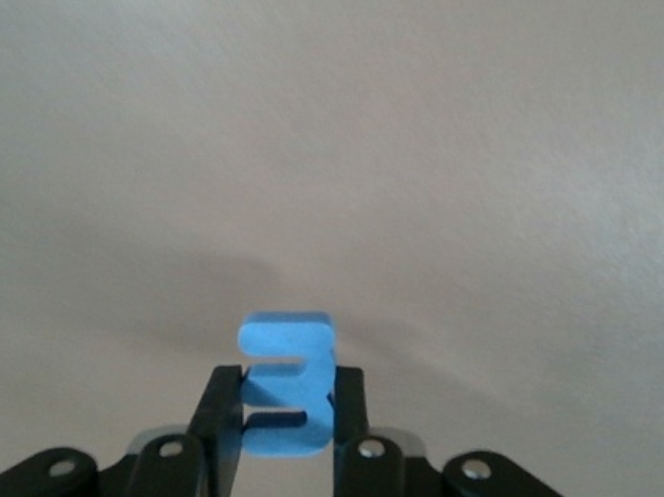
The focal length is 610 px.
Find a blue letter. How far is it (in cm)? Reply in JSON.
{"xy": [285, 382], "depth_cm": 15.1}
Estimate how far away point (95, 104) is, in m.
0.203
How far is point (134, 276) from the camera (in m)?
0.207
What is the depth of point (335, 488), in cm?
10.7
